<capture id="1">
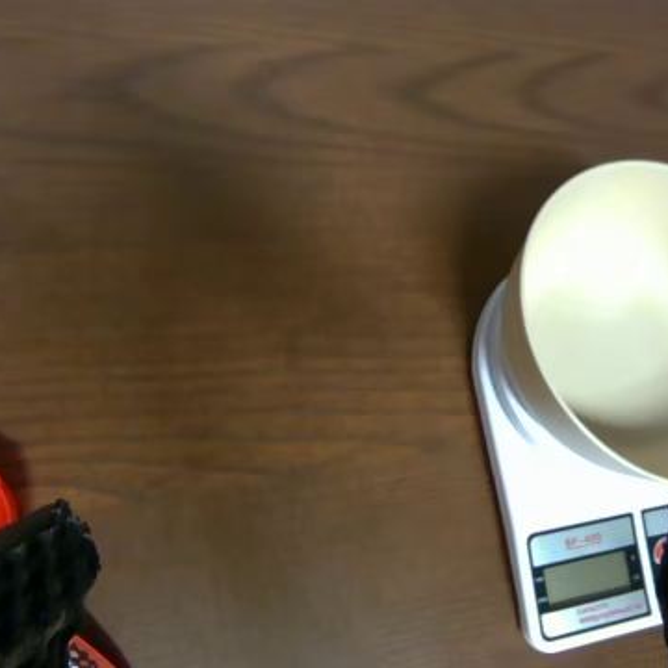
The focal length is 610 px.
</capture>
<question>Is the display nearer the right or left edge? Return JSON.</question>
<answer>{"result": "right"}</answer>
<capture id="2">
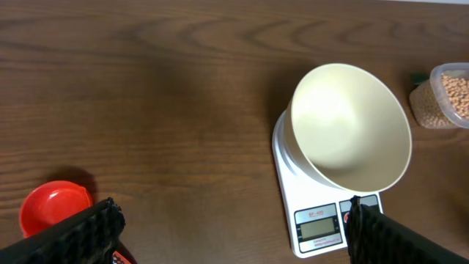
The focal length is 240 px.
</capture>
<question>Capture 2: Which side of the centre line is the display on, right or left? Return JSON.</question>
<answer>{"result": "right"}</answer>
